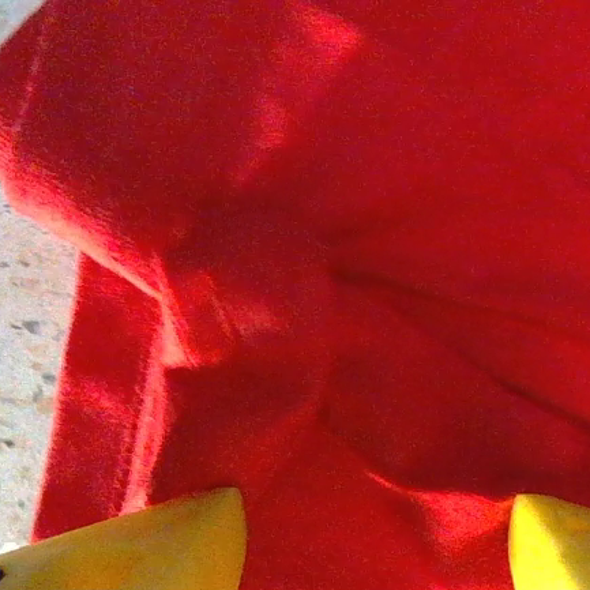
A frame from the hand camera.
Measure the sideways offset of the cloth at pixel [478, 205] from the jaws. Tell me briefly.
Probably 1.9 cm to the right.
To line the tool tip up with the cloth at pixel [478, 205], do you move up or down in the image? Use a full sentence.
It has to go up to point at the cloth at pixel [478, 205].
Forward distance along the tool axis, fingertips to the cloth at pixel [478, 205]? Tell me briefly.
3.2 cm ahead.
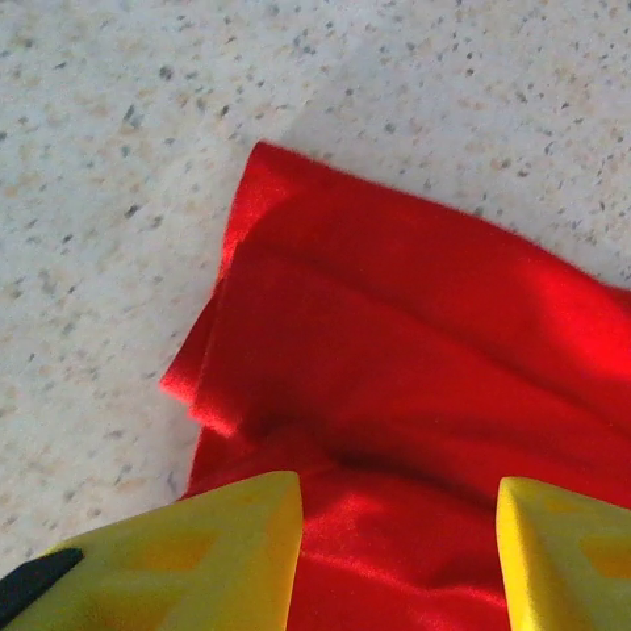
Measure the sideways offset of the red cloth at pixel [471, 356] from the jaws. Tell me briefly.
Probably 2.2 cm to the right.
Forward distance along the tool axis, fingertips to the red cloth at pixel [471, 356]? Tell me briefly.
6.6 cm ahead.
